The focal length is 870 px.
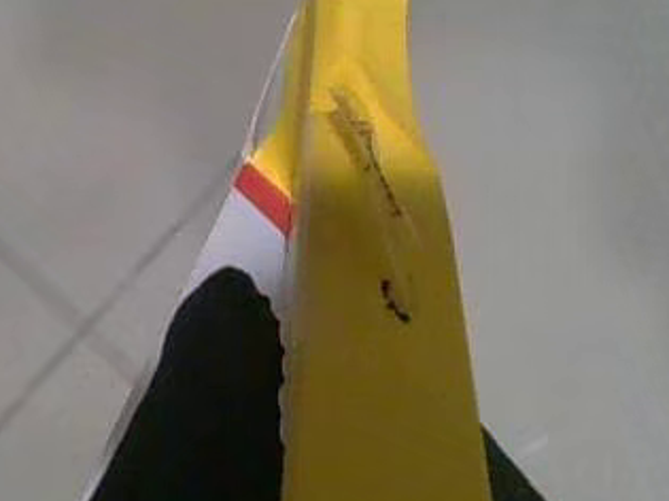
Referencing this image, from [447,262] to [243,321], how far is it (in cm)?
2.2

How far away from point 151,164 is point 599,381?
12.52 inches

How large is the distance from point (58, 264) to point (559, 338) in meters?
0.33

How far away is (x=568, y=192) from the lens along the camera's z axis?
1.889ft

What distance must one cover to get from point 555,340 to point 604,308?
0.120 ft

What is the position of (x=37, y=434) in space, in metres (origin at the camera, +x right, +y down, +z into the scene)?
(-0.197, 0.123, 0.556)

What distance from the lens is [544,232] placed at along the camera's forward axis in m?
0.57

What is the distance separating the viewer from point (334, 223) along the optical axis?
0.09 m

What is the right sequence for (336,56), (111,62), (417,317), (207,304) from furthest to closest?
(111,62)
(336,56)
(207,304)
(417,317)

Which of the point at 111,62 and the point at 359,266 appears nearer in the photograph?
the point at 359,266

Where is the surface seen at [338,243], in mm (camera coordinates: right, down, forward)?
(0, -1, 88)

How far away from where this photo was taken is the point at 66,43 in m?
0.57

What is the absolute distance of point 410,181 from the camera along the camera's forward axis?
10.3 centimetres

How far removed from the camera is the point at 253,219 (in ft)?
0.39

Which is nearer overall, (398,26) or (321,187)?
(321,187)

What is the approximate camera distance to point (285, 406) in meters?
0.07

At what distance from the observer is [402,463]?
67 mm
